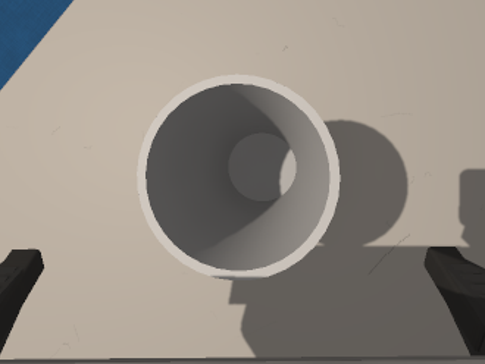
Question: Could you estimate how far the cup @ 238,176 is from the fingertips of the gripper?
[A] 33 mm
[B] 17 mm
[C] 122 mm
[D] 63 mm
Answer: C

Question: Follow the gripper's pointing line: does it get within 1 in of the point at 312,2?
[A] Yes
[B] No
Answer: B

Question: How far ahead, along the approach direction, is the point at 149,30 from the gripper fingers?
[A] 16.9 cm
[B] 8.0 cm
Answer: A

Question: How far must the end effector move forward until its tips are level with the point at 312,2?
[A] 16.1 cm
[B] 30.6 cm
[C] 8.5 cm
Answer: A

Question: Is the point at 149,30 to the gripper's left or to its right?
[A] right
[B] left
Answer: B

